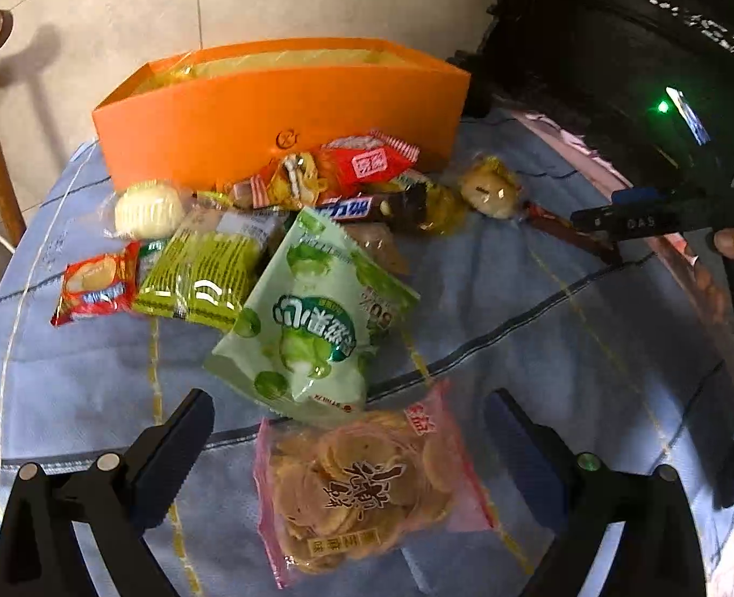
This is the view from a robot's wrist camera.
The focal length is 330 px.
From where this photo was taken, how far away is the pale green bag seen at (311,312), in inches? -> 7 inches.
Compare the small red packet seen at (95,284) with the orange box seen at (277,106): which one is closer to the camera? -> The small red packet.
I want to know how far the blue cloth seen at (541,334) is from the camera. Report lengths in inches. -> 8 inches.
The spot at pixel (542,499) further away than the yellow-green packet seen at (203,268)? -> No.
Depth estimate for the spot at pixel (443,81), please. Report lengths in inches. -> 10 inches.
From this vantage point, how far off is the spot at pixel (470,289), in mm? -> 232 millimeters.
